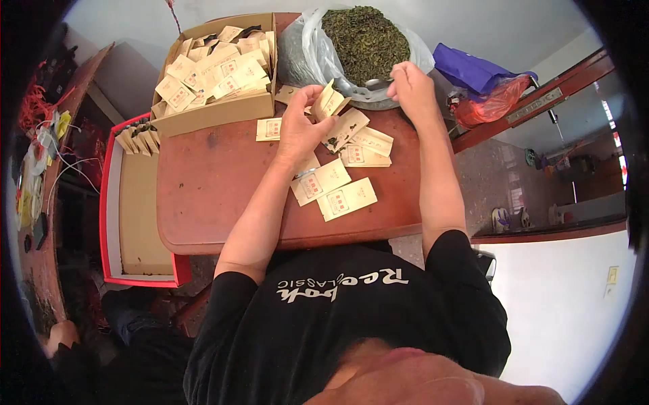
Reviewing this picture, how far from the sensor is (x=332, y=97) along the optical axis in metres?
0.31

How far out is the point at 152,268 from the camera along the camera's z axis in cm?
48.9

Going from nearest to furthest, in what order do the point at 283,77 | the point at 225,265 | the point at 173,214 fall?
the point at 225,265
the point at 173,214
the point at 283,77

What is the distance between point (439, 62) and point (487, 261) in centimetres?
130.0

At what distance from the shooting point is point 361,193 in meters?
0.41

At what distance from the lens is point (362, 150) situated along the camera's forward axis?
42.5 centimetres

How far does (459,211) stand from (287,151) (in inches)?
12.41

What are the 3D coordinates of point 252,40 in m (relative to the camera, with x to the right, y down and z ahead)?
(-0.168, -0.371, 0.351)

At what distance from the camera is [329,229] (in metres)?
0.41

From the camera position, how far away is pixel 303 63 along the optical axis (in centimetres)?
37.1

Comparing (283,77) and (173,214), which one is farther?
(283,77)

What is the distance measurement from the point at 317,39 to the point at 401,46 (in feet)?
0.61

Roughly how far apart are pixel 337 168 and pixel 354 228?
0.13 m

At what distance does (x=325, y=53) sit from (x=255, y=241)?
0.37 meters

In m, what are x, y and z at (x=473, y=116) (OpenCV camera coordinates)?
(0.457, -0.261, 0.477)

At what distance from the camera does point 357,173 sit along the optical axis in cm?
42.2

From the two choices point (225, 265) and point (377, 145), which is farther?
point (377, 145)

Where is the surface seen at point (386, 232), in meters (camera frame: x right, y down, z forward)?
(0.133, 0.067, 0.434)

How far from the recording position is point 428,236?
357 mm

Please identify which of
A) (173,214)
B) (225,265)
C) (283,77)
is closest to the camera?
(225,265)

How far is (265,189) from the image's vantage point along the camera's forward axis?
32.0 centimetres

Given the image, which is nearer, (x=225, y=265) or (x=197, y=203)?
(x=225, y=265)

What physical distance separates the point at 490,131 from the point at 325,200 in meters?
0.62
